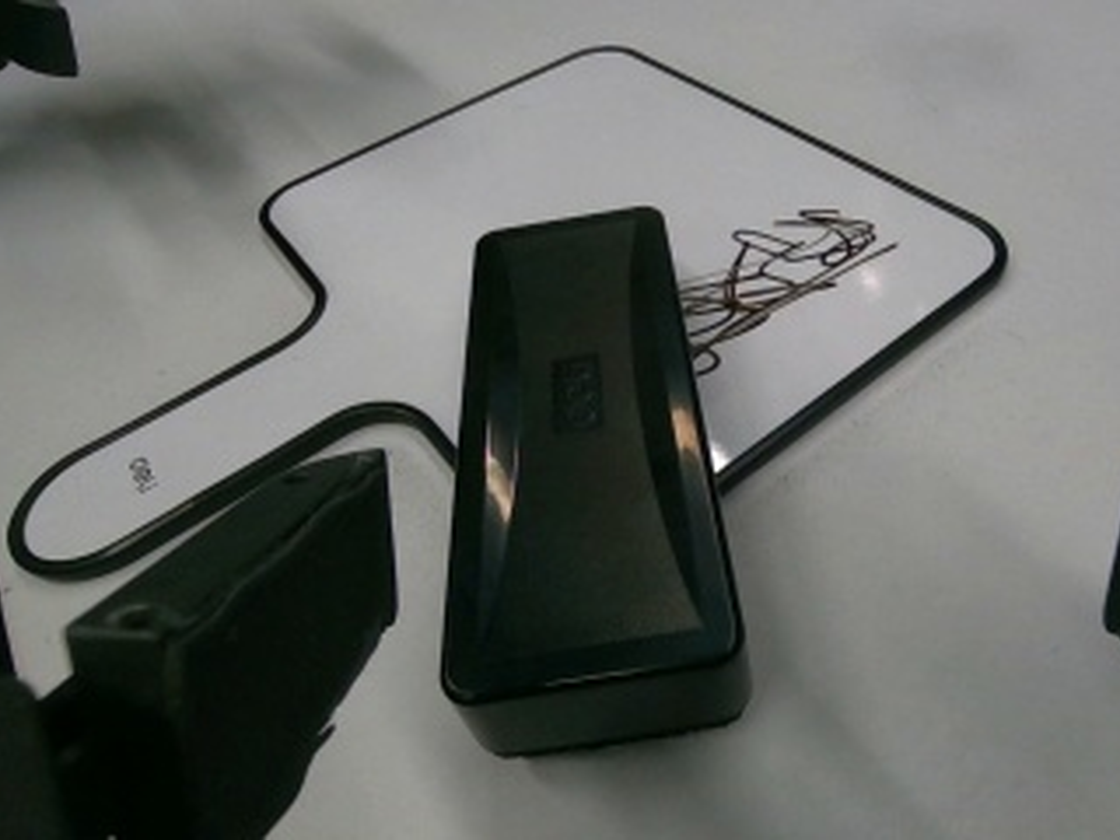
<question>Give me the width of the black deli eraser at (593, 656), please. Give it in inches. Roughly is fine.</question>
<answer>2 in</answer>
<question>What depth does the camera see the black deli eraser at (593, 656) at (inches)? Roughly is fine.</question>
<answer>5 in</answer>
